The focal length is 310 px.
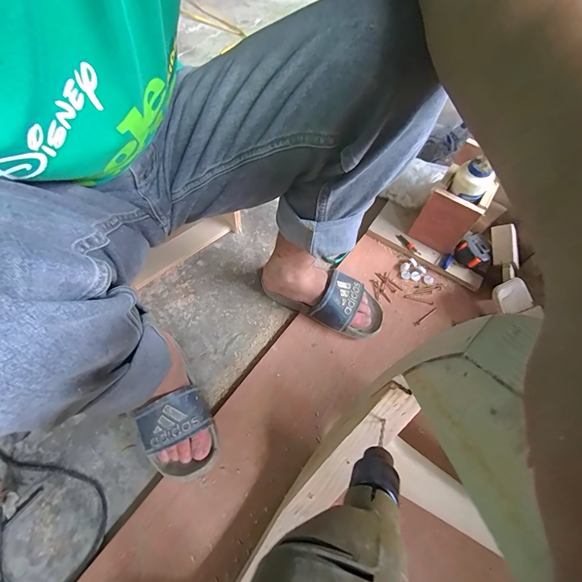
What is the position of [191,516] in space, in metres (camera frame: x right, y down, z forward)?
(-0.143, 0.326, 0.452)

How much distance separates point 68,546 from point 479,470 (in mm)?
568

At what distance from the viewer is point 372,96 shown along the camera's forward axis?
22.3cm

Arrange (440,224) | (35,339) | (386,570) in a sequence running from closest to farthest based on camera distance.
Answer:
(35,339), (386,570), (440,224)

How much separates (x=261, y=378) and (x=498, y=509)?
463 mm

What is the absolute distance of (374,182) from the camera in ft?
1.007

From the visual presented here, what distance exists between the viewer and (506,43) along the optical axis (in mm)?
126

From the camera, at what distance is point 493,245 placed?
643 mm

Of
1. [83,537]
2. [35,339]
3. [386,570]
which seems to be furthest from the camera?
[83,537]

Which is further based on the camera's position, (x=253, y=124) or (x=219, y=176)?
(x=219, y=176)

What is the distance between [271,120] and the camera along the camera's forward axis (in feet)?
0.941

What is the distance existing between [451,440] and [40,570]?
0.576m

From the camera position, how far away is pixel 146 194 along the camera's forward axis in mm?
402

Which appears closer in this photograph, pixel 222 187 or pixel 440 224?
pixel 222 187

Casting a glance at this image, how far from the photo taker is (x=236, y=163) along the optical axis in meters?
0.340

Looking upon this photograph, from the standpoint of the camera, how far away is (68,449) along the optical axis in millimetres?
492

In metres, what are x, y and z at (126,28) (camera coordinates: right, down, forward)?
(-0.096, -0.153, 0.182)

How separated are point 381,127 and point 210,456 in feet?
1.538

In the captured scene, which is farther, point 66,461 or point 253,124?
point 66,461

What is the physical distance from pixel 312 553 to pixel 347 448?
0.207 m

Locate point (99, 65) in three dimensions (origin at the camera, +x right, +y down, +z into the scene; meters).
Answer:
(-0.116, -0.137, 0.189)

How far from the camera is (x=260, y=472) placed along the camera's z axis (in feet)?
1.573

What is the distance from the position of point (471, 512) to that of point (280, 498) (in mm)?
256
